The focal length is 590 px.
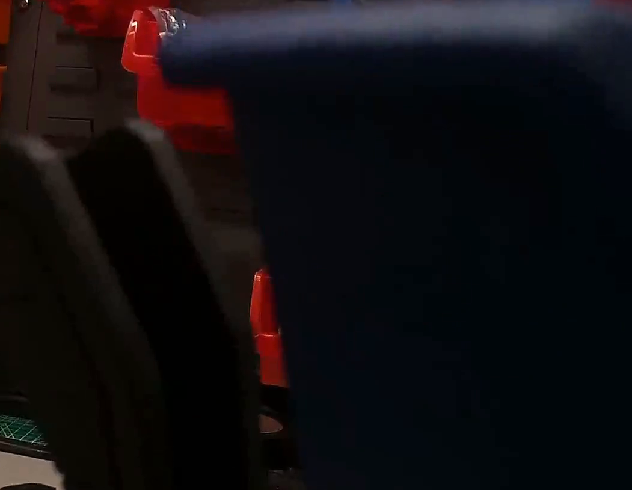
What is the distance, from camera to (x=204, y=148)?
52.2 cm

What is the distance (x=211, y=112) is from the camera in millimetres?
419

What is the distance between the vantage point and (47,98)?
1.833 ft

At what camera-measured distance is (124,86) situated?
562mm

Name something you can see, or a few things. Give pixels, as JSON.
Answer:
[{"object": "black lever", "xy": [127, 389]}]
